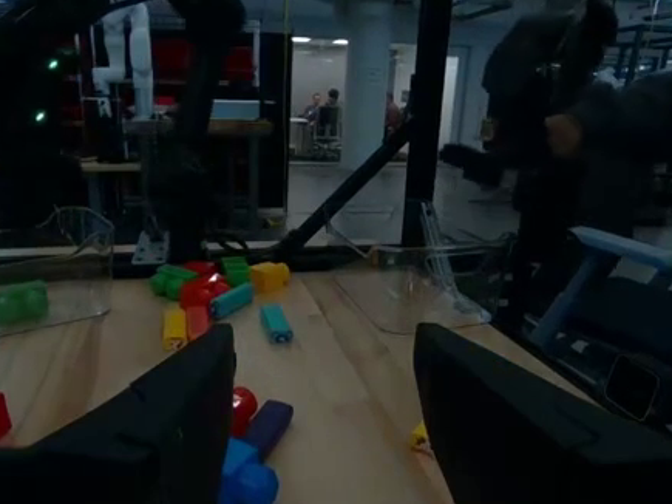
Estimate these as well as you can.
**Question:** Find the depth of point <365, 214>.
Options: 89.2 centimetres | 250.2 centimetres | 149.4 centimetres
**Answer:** 89.2 centimetres

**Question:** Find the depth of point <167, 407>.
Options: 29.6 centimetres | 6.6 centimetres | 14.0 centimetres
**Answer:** 6.6 centimetres

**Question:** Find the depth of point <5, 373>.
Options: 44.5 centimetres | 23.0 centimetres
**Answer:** 44.5 centimetres

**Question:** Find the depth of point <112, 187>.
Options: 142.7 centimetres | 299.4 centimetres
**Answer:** 299.4 centimetres

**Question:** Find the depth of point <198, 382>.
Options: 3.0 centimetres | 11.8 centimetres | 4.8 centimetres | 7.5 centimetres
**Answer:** 7.5 centimetres

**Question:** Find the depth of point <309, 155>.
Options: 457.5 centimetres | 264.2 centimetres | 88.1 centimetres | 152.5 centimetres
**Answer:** 457.5 centimetres

